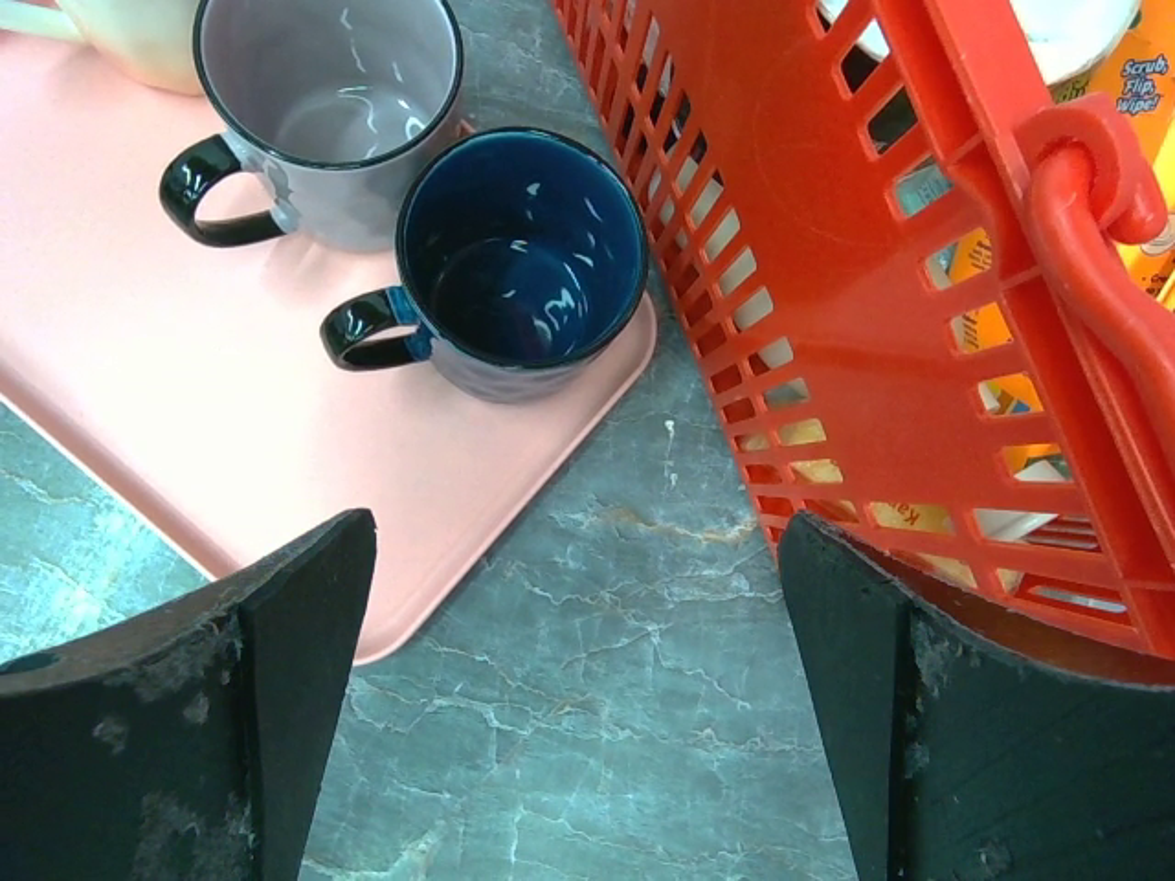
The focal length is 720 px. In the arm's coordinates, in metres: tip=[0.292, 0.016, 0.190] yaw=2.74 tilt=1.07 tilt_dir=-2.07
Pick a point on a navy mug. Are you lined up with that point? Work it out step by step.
Navy mug: at (520, 230)
Going straight down, the gripper lands at: (504, 551)
Error right in the picture ≈ 0.002 m
Error up in the picture ≈ 0.138 m
Picture right, in the arm's axes = (cos(yaw), sin(yaw)) = (cos(2.74), sin(2.74)) = (-0.920, 0.391)
Picture up, in the arm's axes = (-sin(yaw), cos(yaw)) = (-0.391, -0.920)
Move = error right * picture right + error up * picture up = 0.002 * (-0.920, 0.391) + 0.138 * (-0.391, -0.920) = (-0.056, -0.126) m
New position = tip + move = (0.292, 0.016) + (-0.056, -0.126) = (0.236, -0.110) m
Distance to move = sqrt((-0.056)^2 + (-0.126)^2) = 0.138 m
Lined up (within 0.02 m)? 0.138 >= 0.02, so no
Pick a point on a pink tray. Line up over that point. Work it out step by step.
Pink tray: at (160, 356)
Going straight down, the gripper lands at: (504, 551)
Error right in the picture ≈ -0.147 m
Error up in the picture ≈ 0.081 m
Picture right, in the arm's axes = (cos(yaw), sin(yaw)) = (cos(2.74), sin(2.74)) = (-0.920, 0.391)
Picture up, in the arm's axes = (-sin(yaw), cos(yaw)) = (-0.391, -0.920)
Move = error right * picture right + error up * picture up = -0.147 * (-0.920, 0.391) + 0.081 * (-0.391, -0.920) = (0.104, -0.132) m
New position = tip + move = (0.292, 0.016) + (0.104, -0.132) = (0.396, -0.116) m
Distance to move = sqrt(0.104^2 + (-0.132)^2) = 0.168 m
Already lined up (within 0.02 m)? 0.168 >= 0.02, so no
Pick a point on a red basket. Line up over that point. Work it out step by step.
Red basket: at (817, 312)
Going straight down, the gripper lands at: (504, 551)
Error right in the picture ≈ 0.080 m
Error up in the picture ≈ 0.065 m
Picture right, in the arm's axes = (cos(yaw), sin(yaw)) = (cos(2.74), sin(2.74)) = (-0.920, 0.391)
Picture up, in the arm's axes = (-sin(yaw), cos(yaw)) = (-0.391, -0.920)
Move = error right * picture right + error up * picture up = 0.080 * (-0.920, 0.391) + 0.065 * (-0.391, -0.920) = (-0.099, -0.029) m
New position = tip + move = (0.292, 0.016) + (-0.099, -0.029) = (0.193, -0.013) m
Distance to move = sqrt((-0.099)^2 + (-0.029)^2) = 0.103 m
Already lined up (within 0.02 m)? 0.103 >= 0.02, so no
